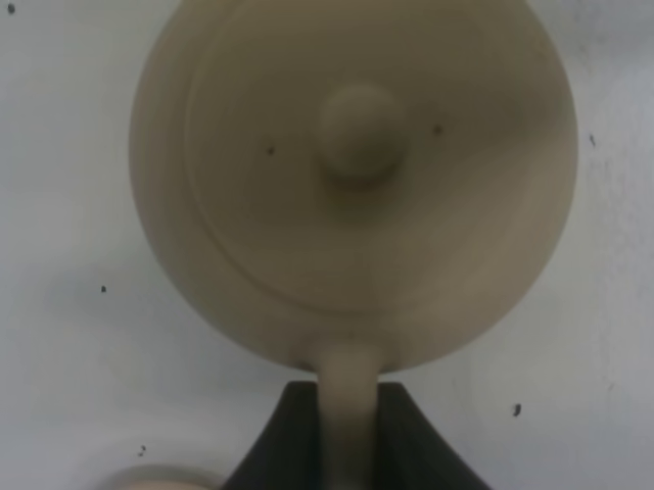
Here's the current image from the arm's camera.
Of the spot at (477, 375) and the spot at (157, 463), the one farther from the camera is the spot at (157, 463).
Out of the spot at (40, 118) and the spot at (600, 45), closest to the camera is the spot at (600, 45).
Looking through the camera, the spot at (628, 214) is about 7.0 inches away.
The camera sees the spot at (98, 405) at a depth of 9.7 inches.
The distance from the camera to the spot at (558, 285) is 7.4 inches.
